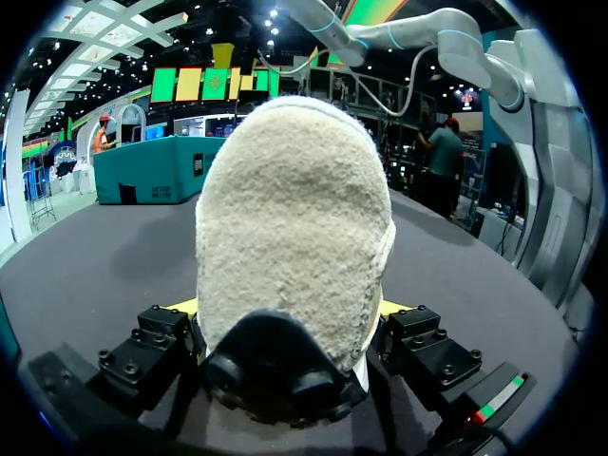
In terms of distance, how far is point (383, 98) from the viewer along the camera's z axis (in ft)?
6.182

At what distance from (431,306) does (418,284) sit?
34 mm

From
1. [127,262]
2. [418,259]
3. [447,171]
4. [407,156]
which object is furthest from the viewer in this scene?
[407,156]

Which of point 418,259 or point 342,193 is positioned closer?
point 342,193

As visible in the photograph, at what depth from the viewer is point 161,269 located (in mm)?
166

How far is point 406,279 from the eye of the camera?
0.178 meters

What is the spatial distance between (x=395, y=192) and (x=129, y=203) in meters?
0.818

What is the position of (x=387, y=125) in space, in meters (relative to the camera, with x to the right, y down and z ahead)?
(1.088, -1.232, 2.042)

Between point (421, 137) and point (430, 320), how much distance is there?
2.683 meters

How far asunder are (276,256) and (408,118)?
276.7 cm

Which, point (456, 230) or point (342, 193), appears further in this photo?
point (456, 230)

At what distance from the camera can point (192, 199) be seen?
397 mm

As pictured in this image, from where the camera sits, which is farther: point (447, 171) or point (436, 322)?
point (447, 171)

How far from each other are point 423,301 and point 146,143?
1.669 ft

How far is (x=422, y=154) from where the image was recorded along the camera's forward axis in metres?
2.241

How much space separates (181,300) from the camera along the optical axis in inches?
5.27

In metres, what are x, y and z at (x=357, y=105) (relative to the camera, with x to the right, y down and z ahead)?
(0.695, -1.401, 1.941)

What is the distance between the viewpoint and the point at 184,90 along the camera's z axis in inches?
174.10

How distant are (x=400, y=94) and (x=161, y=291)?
9.126ft

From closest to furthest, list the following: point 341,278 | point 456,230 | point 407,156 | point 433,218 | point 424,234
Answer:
point 341,278, point 424,234, point 456,230, point 433,218, point 407,156

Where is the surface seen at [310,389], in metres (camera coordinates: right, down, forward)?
(0.004, 0.047, 0.045)

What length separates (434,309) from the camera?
0.445ft

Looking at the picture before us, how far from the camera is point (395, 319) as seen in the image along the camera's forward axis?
0.229ft
